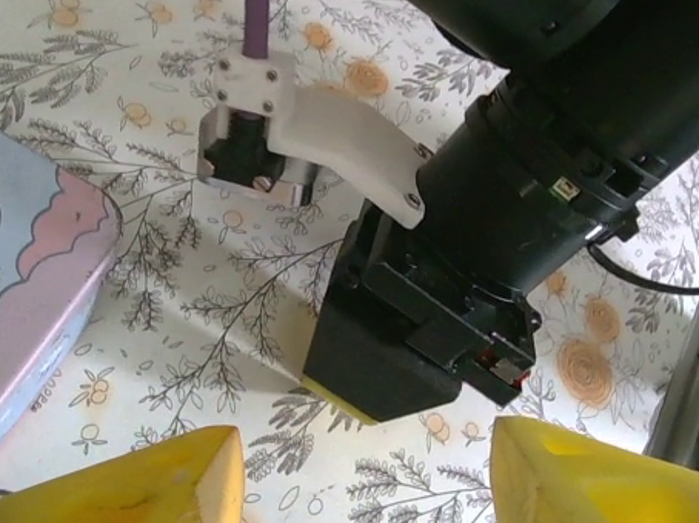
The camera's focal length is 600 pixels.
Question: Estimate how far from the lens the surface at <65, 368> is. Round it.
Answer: 22 centimeters

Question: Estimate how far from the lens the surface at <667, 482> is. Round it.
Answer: 7 centimeters

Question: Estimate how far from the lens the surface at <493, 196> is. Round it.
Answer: 17 centimeters

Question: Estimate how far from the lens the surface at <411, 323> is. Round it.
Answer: 21 centimeters

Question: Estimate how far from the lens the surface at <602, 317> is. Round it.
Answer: 36 centimeters

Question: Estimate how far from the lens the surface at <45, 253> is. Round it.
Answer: 16 centimeters

